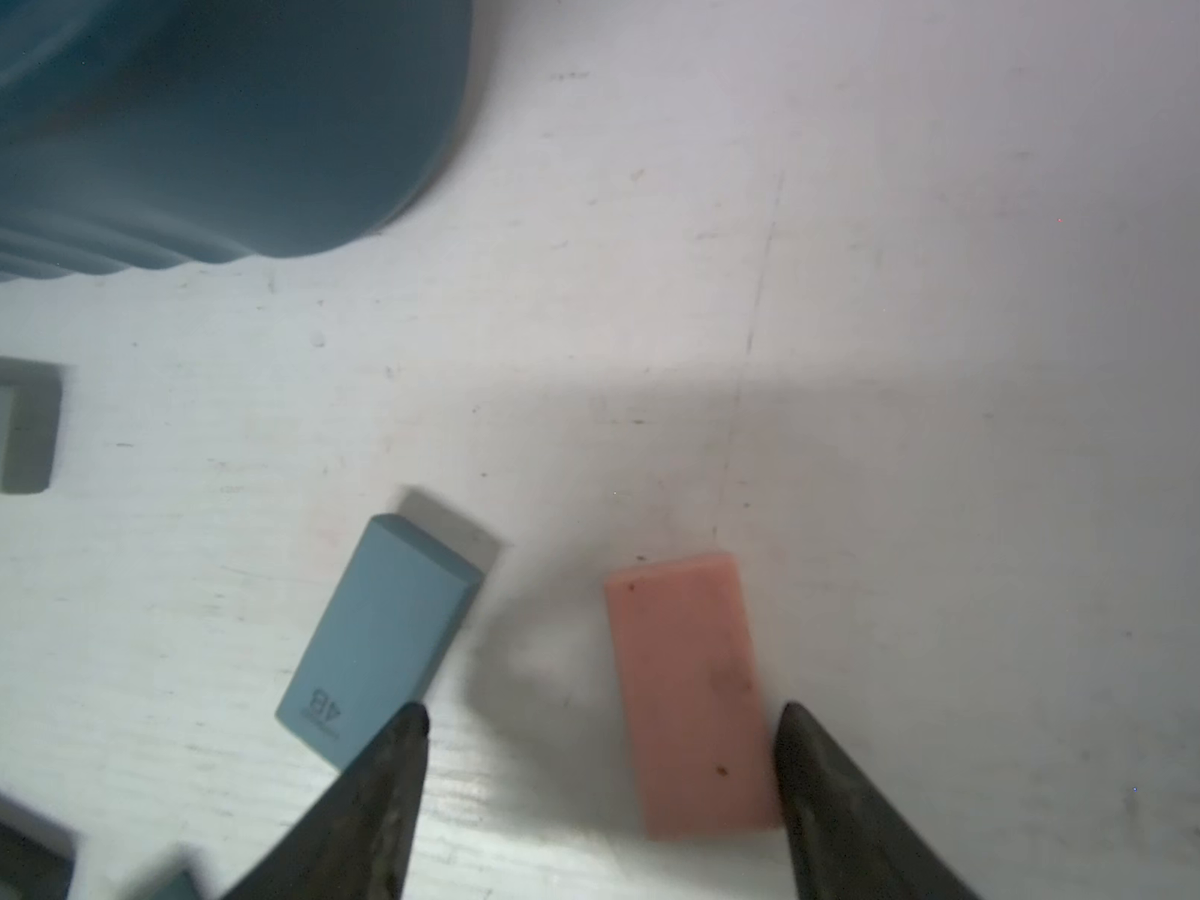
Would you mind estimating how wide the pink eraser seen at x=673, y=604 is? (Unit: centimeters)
My estimate is 2.3cm.
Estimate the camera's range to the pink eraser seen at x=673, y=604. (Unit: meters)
Close to 0.088m.
